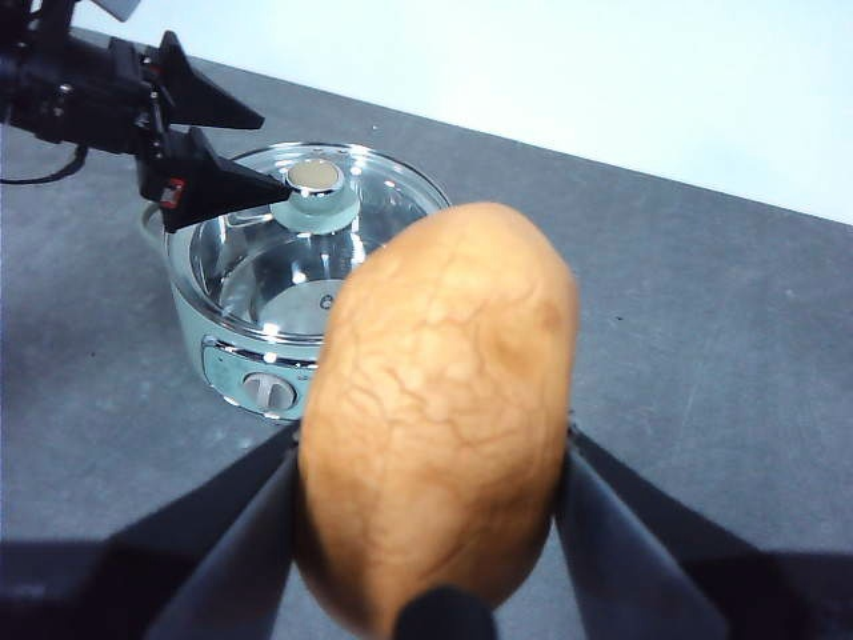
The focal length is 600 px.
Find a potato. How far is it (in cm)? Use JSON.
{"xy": [433, 440], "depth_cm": 9.3}
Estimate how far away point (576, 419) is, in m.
0.560
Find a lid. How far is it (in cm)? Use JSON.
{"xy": [264, 270], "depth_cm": 59.7}
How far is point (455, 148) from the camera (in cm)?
82.8
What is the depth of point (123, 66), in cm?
37.8
